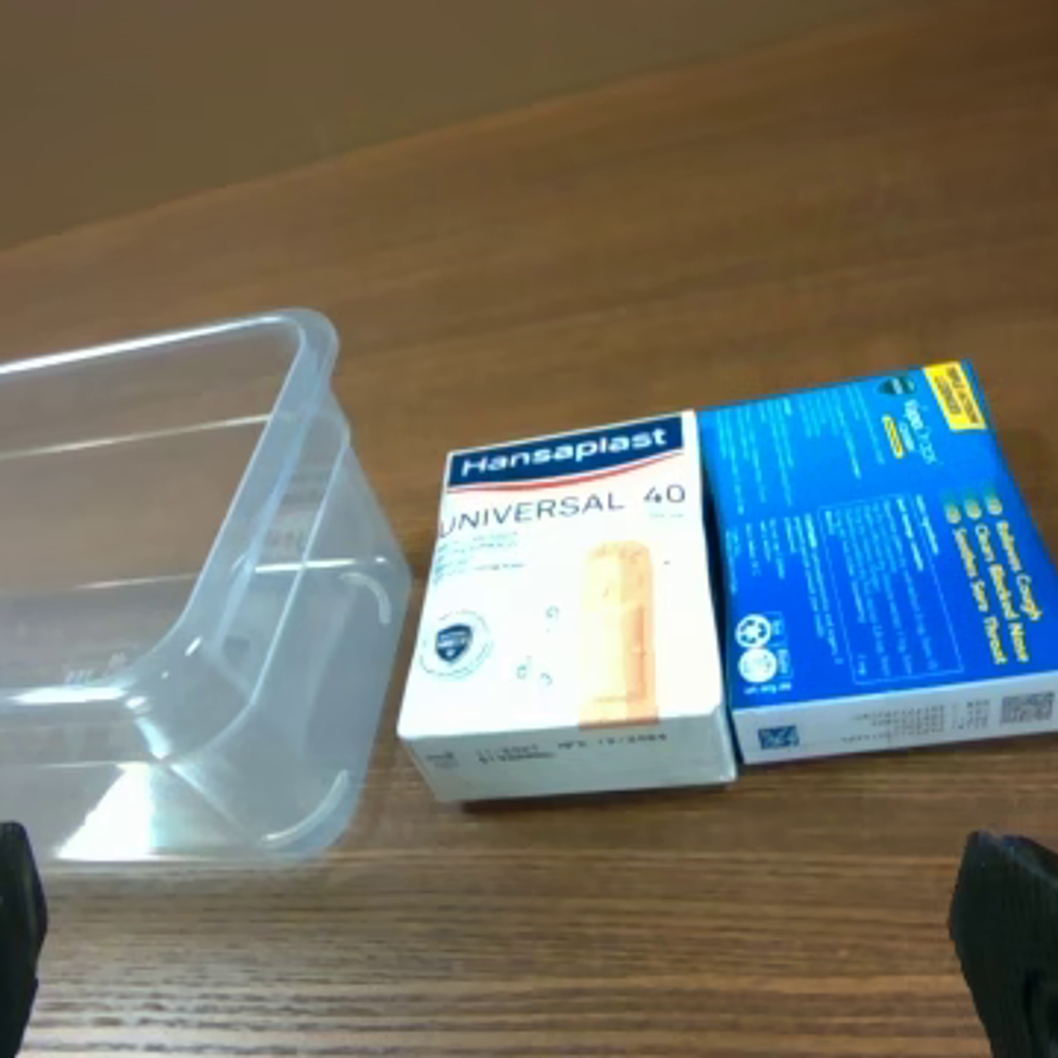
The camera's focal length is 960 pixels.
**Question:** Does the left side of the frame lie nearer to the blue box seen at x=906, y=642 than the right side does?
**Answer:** no

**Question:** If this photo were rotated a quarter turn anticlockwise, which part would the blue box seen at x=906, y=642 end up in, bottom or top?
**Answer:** top

